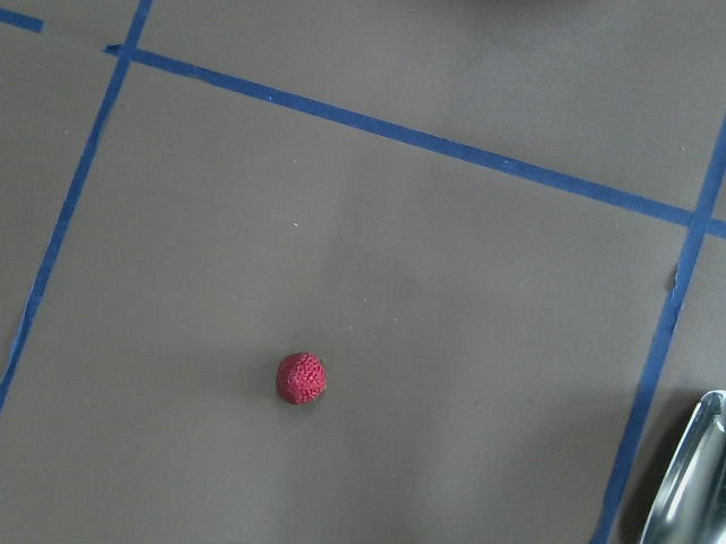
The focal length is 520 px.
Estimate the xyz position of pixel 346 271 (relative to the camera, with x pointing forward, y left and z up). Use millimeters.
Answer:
(344, 12, -1)

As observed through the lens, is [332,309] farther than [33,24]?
No

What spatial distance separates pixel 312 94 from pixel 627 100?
204 millimetres

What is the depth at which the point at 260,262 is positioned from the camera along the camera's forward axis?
0.35 meters

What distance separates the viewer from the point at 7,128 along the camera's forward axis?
37.9cm

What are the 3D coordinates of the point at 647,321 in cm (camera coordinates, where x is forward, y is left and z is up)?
(32.1, -17.3, -3.1)

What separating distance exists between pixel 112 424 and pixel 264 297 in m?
0.13

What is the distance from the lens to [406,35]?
0.35m

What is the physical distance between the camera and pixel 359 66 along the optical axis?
13.92 inches

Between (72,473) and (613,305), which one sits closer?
(613,305)

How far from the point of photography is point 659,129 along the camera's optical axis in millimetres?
328

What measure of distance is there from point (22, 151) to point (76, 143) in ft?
0.14

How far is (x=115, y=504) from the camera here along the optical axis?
0.35 m

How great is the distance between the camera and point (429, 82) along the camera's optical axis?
13.68 inches

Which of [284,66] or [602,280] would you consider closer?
[602,280]

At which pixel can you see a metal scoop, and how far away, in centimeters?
(689, 476), 30.0 centimeters

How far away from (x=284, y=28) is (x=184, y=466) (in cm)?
30.3

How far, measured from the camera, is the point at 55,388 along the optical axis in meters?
0.36
